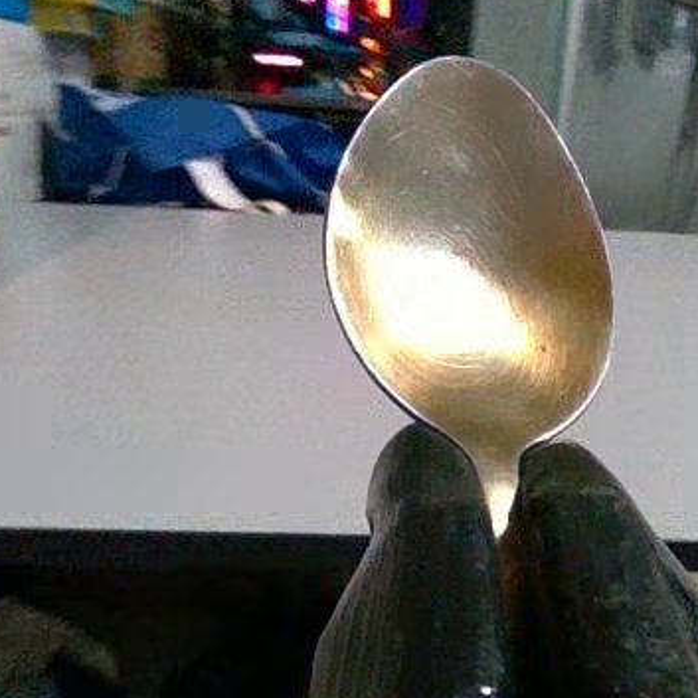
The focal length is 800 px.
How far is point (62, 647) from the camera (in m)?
0.843
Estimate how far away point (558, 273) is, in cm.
12.5
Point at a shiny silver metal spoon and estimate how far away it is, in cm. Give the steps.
Position in the image: (469, 269)
Edge pixels: (360, 123), (586, 405)
Apparent size = √((586 − 360)² + (405 − 123)²) = 361 px
Physical size ≈ 5.2 cm
Distance = focal length × physical size ÷ apparent size = 800 × 5.2 ÷ 361 = 11.5 cm
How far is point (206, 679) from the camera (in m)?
0.850
